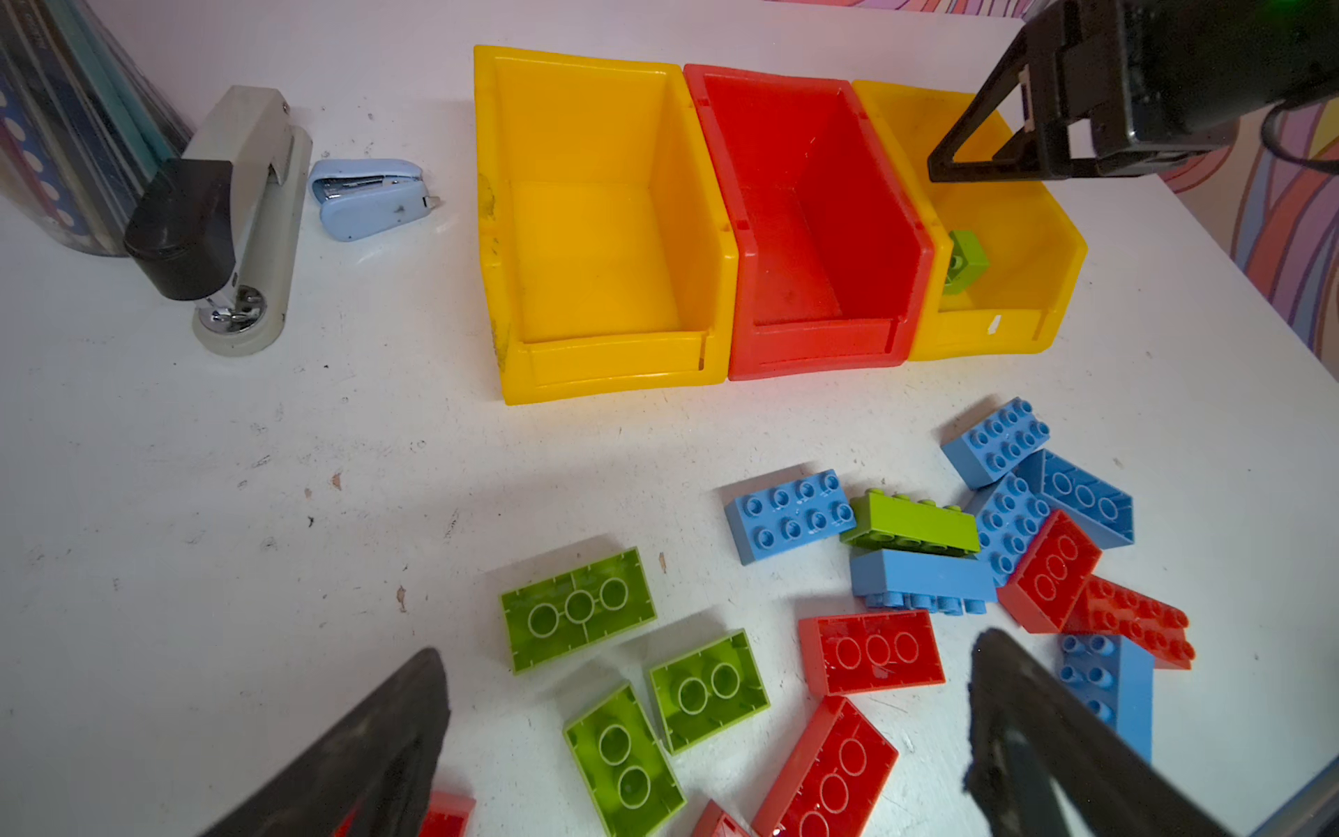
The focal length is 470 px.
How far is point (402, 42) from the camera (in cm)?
36.2
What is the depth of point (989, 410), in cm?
33.5
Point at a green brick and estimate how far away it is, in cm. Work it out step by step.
Position in the image: (593, 602)
Opposite edges: (508, 634), (647, 585)
Apparent size = √((647 - 508)² + (634 - 585)²) = 147 px
Physical size ≈ 6.3 cm
Depth = focal length × physical size / apparent size = 470 × 6.3 / 147 = 20.1 cm
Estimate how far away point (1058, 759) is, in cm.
6.6
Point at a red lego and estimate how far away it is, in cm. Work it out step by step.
Position in the image: (867, 652)
Opposite edges: (803, 659), (936, 644)
Apparent size = √((936 - 803)² + (659 - 644)²) = 134 px
Physical size ≈ 6.9 cm
Depth = focal length × physical size / apparent size = 470 × 6.9 / 134 = 24.2 cm
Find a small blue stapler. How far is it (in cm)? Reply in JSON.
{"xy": [374, 196], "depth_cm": 26.9}
